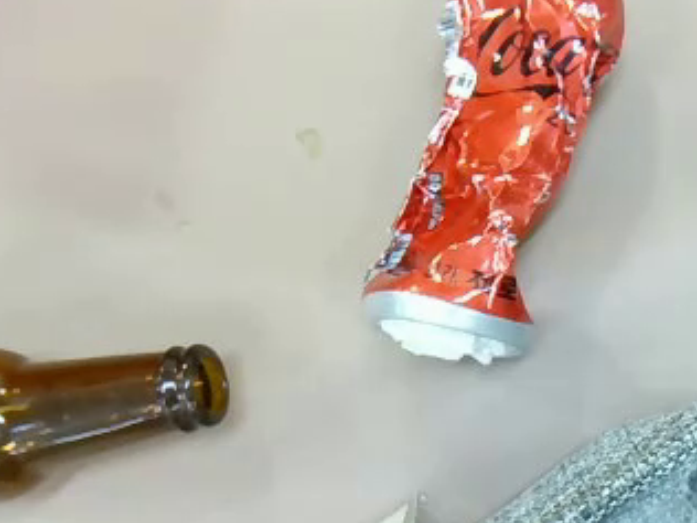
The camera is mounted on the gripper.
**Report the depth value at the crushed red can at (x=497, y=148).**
8.9 inches.

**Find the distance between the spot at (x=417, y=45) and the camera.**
11.1 inches.

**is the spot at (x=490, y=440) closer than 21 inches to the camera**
Yep.

